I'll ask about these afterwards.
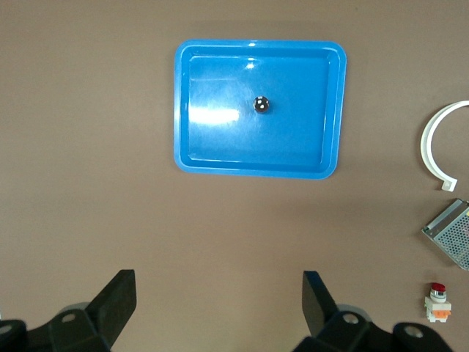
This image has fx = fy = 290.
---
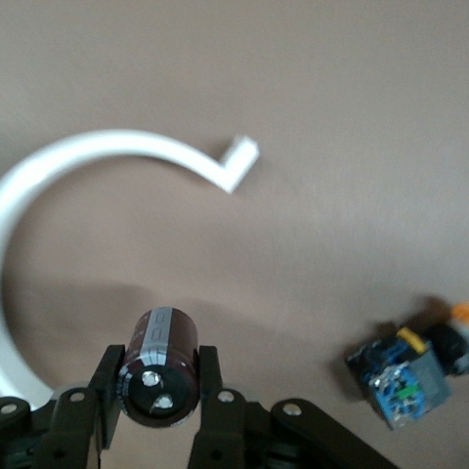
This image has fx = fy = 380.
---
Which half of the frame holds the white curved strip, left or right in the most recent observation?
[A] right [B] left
B
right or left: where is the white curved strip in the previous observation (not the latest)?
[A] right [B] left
A
